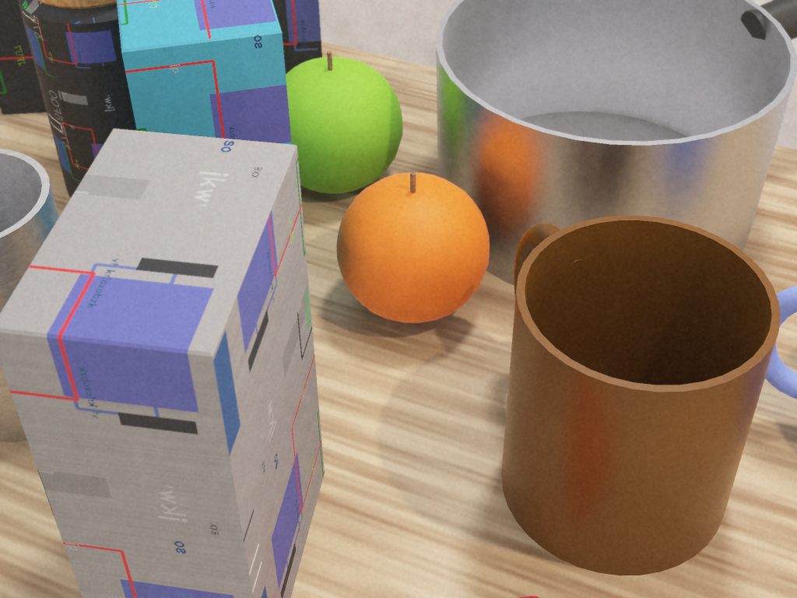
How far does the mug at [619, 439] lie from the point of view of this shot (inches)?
~15.3 inches.
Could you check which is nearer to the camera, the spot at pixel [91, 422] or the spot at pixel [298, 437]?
The spot at pixel [91, 422].
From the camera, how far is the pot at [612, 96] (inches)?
~26.0 inches.
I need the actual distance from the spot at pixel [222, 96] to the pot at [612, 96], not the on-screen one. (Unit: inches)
~11.7 inches.
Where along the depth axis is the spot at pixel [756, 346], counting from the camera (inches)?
~16.5 inches.
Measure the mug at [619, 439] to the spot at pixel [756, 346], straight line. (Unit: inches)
~2.7 inches.
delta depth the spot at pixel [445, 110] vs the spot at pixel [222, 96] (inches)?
~4.5 inches.
